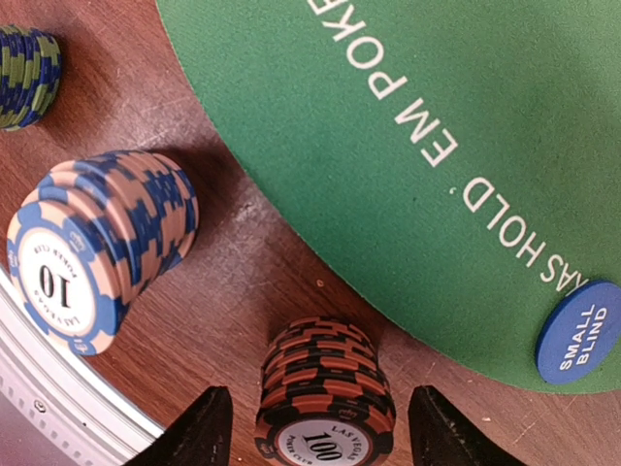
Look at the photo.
Q1. Which way to the blue disc at column 580, row 332 from the tool tip, left or right?
A1. Right, no doubt.

Q2. What is the depth value of the blue disc at column 580, row 332?
A2. I'd estimate 9.7 centimetres.

